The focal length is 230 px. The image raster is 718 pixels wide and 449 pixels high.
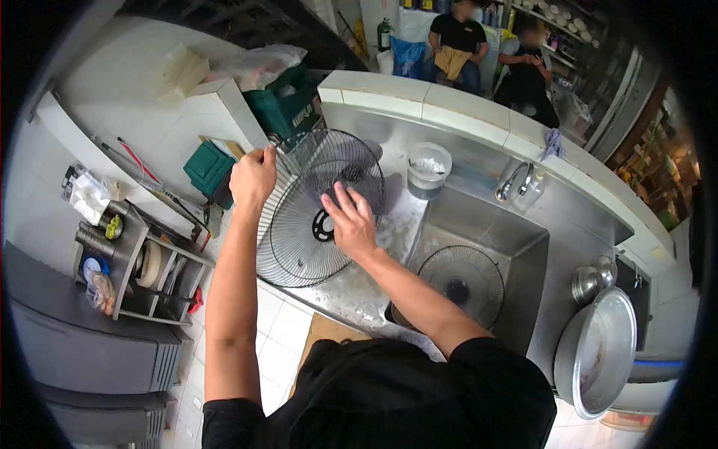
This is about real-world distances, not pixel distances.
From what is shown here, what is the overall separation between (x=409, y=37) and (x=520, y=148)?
2009 mm

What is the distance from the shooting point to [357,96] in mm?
712

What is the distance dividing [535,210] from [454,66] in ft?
5.018

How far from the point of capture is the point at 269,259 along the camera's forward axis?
2.465 ft

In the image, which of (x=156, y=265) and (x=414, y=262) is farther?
(x=156, y=265)

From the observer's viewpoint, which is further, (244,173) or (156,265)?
(156,265)

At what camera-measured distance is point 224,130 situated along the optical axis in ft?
4.165

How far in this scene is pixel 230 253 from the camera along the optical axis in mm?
320

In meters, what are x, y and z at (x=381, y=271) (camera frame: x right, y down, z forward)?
(0.054, 0.068, 0.463)

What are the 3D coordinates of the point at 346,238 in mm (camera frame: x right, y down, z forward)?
(-17, 2, 464)

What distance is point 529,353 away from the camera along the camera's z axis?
0.501 metres

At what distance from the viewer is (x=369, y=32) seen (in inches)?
76.07

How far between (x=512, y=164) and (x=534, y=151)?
14.3 centimetres

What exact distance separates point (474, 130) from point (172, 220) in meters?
2.112

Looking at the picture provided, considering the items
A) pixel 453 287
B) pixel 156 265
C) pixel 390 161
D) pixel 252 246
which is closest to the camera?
pixel 252 246

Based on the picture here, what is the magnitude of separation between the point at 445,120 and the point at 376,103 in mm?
244

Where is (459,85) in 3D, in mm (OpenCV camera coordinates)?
(886, -1297, 1491)

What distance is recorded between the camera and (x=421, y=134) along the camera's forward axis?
0.811 metres

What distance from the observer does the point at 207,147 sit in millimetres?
1359

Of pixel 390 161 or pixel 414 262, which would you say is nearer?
pixel 390 161

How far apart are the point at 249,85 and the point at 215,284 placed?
1208 millimetres

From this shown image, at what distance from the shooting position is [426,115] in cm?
66.2

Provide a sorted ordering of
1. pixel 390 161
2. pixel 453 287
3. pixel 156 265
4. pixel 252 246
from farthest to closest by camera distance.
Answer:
1. pixel 156 265
2. pixel 453 287
3. pixel 390 161
4. pixel 252 246
